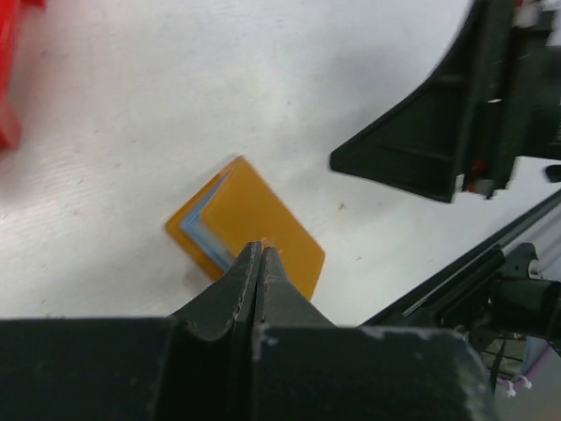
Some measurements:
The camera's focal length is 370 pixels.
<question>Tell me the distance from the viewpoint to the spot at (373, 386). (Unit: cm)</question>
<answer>About 3.0 cm from the camera.</answer>
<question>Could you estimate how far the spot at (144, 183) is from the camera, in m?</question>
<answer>Maybe 0.250 m.</answer>
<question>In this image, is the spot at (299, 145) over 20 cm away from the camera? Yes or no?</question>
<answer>Yes</answer>
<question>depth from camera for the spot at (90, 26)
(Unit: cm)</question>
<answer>Roughly 23.9 cm.</answer>
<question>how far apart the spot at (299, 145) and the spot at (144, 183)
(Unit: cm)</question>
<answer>That's roughly 13.2 cm.</answer>
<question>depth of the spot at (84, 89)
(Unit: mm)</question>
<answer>About 235 mm from the camera.</answer>
